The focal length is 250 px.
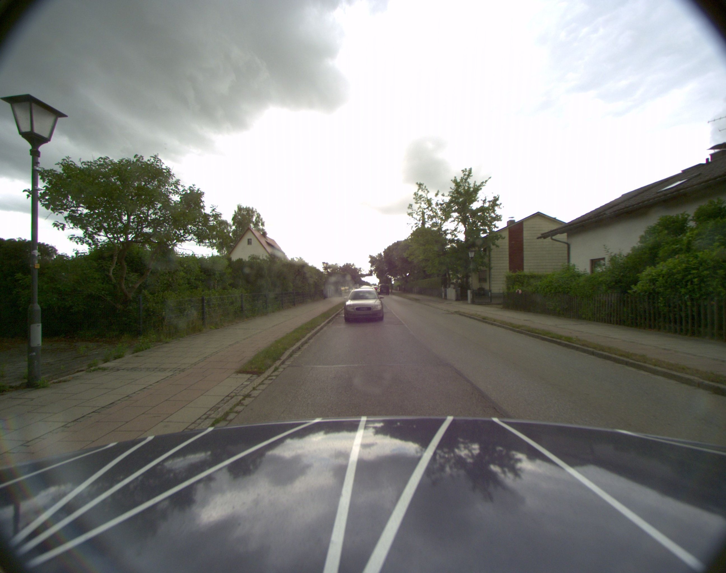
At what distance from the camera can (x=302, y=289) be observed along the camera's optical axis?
21045 mm

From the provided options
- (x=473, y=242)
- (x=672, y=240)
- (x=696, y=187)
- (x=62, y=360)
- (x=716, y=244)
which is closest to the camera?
(x=62, y=360)

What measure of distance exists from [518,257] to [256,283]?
990 inches

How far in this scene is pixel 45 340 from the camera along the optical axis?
21.8 ft

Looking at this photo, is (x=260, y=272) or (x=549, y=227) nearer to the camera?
(x=260, y=272)

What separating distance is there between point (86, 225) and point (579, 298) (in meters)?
14.1

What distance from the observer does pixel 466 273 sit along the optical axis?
27561 mm

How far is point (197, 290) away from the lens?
1054 centimetres

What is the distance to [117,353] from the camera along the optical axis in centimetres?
582

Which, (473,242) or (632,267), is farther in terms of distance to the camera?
(473,242)

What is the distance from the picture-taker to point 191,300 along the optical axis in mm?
8512

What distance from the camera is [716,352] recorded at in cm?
551

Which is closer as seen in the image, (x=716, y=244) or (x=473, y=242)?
(x=716, y=244)

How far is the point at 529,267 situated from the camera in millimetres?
26066

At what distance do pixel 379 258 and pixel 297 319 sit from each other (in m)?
57.5

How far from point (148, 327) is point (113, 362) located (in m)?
1.96

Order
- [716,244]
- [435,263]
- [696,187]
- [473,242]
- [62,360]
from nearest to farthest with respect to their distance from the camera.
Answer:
[62,360] < [716,244] < [696,187] < [435,263] < [473,242]

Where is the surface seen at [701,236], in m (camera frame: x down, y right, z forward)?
(-1.38, 8.83, 6.67)

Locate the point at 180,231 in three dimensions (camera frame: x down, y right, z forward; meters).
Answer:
(-1.29, -4.13, 5.71)

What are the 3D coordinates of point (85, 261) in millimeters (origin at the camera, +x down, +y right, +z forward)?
(-843, -8523, 7775)

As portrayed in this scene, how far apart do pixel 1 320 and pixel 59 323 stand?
1.66 m

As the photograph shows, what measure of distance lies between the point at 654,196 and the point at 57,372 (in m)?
20.7

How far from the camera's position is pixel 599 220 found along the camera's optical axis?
12.5m
